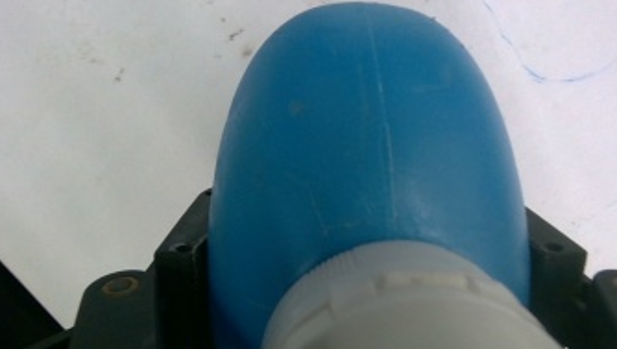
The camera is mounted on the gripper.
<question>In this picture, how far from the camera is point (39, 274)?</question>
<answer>9.0 in.</answer>
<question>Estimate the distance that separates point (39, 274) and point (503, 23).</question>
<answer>11.5 in.</answer>
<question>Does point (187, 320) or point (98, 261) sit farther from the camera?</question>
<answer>Point (98, 261).</answer>
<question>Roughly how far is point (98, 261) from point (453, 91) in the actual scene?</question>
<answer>8.7 in.</answer>
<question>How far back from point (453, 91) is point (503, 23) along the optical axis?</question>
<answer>5.2 in.</answer>
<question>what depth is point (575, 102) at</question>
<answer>8.6 in.</answer>
